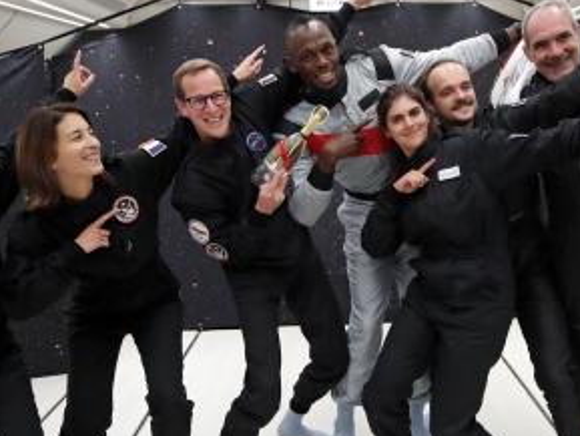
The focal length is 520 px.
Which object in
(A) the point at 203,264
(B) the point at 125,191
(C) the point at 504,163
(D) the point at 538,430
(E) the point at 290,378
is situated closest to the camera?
(C) the point at 504,163

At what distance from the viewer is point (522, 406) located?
9.98 feet

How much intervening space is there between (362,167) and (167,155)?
0.91 metres

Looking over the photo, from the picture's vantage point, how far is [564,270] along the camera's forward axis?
6.77 ft

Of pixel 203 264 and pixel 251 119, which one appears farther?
pixel 203 264

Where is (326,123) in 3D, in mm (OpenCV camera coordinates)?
(191, -444, 2532)

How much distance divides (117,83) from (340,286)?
2.57 metres

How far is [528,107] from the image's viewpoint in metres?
2.02

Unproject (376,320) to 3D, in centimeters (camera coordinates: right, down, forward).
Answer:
(45, 52, 260)

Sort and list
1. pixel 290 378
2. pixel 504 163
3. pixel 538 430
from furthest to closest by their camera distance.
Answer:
pixel 290 378, pixel 538 430, pixel 504 163

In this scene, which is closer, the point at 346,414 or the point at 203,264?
the point at 346,414

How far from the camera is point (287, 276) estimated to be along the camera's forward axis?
8.11 feet

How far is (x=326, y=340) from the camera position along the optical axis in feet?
8.28

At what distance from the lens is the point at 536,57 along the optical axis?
81.4 inches

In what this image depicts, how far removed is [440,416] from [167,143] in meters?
1.71

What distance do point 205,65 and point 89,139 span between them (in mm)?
554

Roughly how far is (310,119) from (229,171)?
0.42 meters

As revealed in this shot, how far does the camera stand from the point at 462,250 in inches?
81.2

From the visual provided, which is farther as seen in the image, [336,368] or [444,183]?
[336,368]

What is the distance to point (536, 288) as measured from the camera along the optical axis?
2.16 metres

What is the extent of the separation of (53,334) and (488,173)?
11.6ft

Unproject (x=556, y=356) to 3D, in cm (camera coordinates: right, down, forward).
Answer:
(114, 59, 207)

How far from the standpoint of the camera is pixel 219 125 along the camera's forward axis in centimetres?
233
